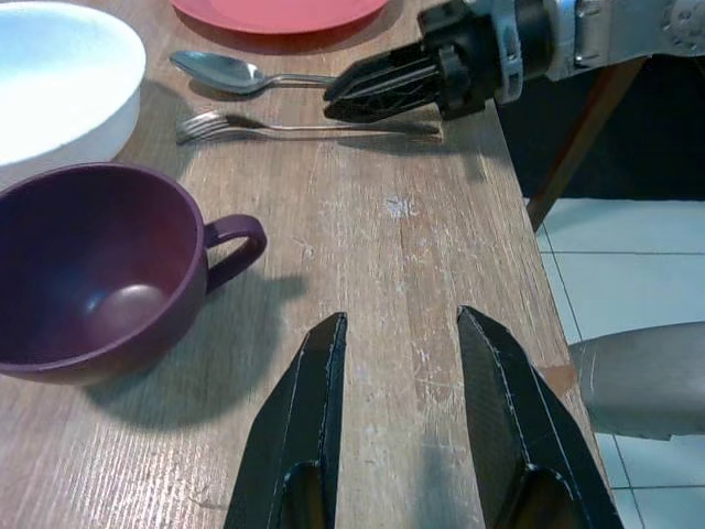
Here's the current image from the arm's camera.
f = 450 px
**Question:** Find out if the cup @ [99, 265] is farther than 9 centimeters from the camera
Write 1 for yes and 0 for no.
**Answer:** 1

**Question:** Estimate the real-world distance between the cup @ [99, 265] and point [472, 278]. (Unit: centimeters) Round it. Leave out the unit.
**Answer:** 19

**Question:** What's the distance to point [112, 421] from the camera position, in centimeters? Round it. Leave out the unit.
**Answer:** 20

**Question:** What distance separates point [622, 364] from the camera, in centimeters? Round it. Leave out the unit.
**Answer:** 41

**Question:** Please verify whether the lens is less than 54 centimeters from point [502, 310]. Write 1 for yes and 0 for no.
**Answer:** 1

